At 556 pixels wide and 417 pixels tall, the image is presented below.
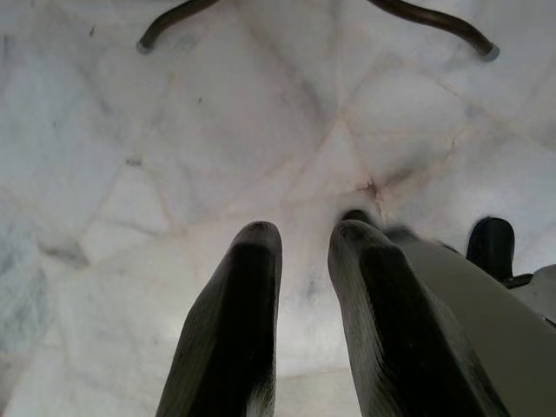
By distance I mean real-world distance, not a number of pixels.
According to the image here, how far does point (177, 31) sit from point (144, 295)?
53.9 centimetres

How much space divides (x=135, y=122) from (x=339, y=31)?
1.438ft

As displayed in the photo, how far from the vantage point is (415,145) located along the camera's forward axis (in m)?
0.643

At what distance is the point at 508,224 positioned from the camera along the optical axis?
622mm

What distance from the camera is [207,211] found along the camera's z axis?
69.8 cm

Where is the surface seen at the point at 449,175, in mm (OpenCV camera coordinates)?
(304, -56, 636)

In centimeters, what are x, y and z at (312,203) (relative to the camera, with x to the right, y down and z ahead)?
(5.9, -0.6, 66.7)

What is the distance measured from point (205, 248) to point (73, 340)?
37.0 centimetres

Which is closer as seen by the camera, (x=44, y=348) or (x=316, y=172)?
(x=316, y=172)

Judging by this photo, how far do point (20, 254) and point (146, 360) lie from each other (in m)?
0.361

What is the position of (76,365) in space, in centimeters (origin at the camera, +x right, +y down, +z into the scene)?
(-44.4, 34.5, 76.2)

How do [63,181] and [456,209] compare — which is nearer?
[456,209]

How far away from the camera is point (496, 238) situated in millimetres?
617

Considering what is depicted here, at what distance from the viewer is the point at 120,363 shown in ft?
2.455

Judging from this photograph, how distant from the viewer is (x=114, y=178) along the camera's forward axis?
727mm

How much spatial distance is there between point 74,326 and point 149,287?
20.1 cm

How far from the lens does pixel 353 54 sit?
2.148 feet

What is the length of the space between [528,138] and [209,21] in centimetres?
62.8

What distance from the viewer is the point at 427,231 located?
64.2 centimetres

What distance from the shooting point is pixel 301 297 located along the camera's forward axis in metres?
0.675

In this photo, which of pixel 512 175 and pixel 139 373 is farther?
pixel 139 373
